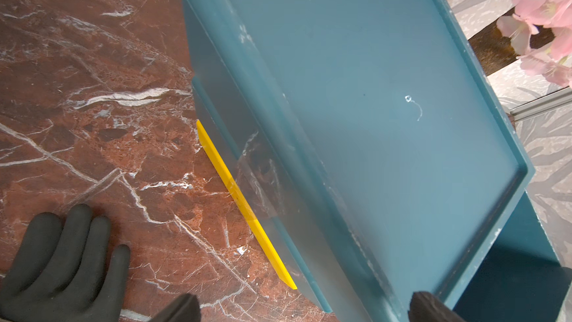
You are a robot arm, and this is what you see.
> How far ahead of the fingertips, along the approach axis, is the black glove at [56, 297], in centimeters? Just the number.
7.3
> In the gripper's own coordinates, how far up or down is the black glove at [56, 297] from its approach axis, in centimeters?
down: 9.4
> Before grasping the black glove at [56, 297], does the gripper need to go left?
Yes
